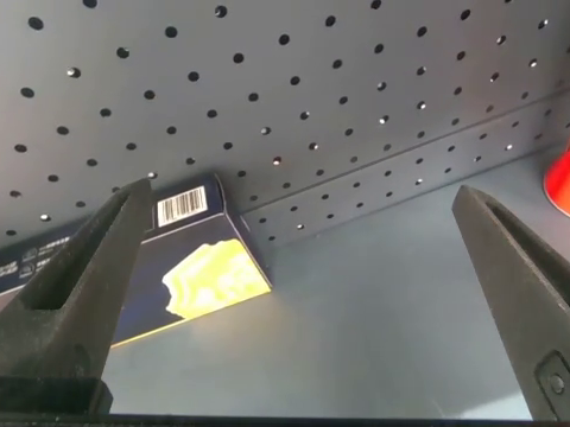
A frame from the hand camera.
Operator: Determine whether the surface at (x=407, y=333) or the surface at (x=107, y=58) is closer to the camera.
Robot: The surface at (x=107, y=58).
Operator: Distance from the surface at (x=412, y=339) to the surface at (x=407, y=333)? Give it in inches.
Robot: Roughly 0.2 inches.
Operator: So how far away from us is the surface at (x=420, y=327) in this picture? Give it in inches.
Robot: Roughly 10.0 inches.
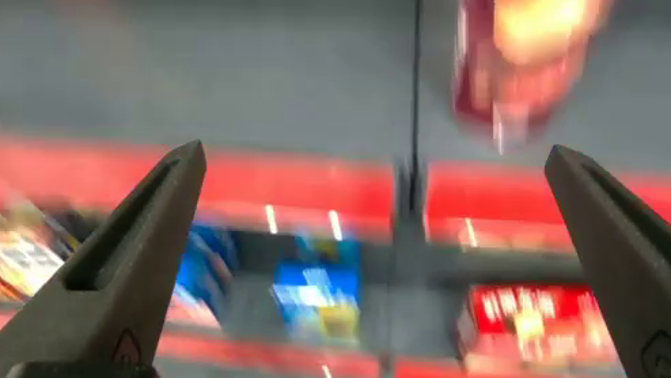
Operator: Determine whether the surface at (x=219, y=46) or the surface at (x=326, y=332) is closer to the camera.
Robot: The surface at (x=219, y=46).
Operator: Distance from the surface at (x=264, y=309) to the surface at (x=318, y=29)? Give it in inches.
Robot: Roughly 16.1 inches.
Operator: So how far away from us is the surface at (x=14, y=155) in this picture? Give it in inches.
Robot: Roughly 11.3 inches.
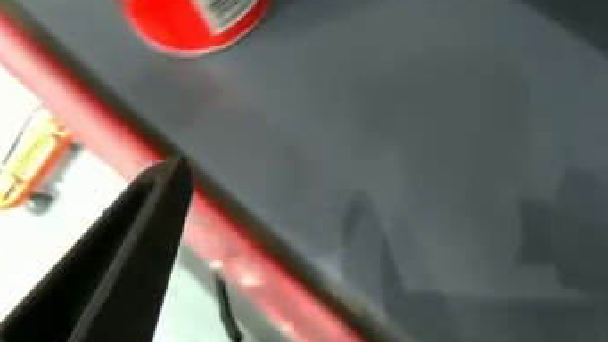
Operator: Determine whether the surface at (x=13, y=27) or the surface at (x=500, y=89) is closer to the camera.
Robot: The surface at (x=500, y=89).
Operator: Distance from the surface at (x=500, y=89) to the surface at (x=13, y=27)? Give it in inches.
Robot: Roughly 8.9 inches.
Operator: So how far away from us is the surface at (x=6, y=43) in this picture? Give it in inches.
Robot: Roughly 11.5 inches.
